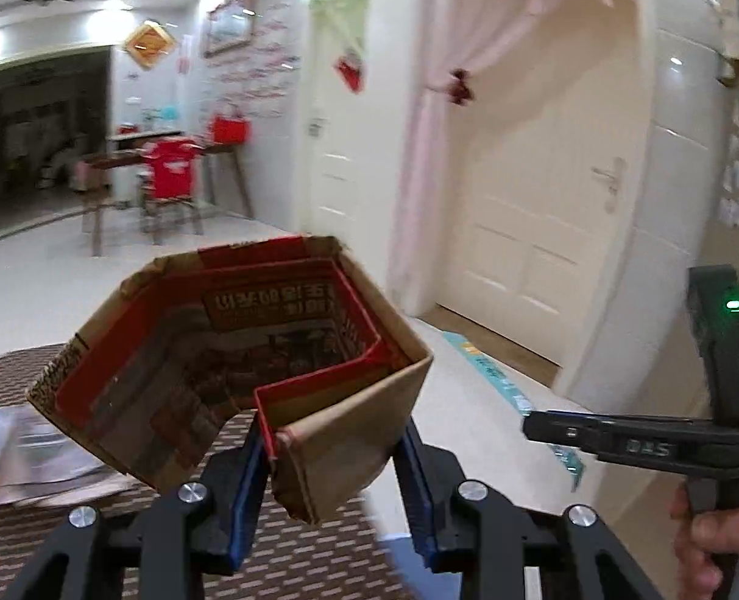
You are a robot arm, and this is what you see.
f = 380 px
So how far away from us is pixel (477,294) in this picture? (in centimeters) 195.4
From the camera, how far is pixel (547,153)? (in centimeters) 148.9
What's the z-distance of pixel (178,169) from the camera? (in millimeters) 2441
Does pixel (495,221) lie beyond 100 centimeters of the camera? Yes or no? yes
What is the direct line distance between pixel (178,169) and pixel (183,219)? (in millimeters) 803
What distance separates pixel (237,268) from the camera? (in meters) 0.131
